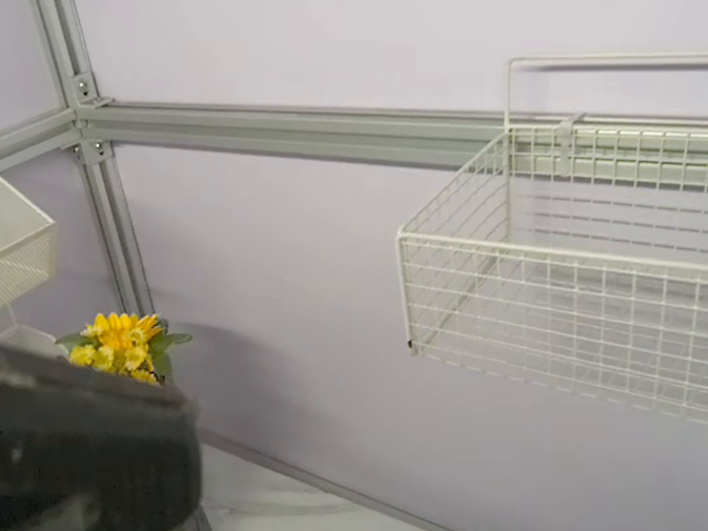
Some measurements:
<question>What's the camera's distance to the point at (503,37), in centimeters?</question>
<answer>51.2 centimeters</answer>
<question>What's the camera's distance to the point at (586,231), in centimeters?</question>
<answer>52.7 centimeters</answer>
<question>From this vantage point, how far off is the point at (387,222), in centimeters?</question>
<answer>62.8 centimeters</answer>
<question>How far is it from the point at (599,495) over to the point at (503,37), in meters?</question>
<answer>0.366 meters</answer>
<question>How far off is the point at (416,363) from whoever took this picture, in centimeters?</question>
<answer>68.0 centimeters</answer>
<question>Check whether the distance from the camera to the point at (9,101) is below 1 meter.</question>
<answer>yes</answer>
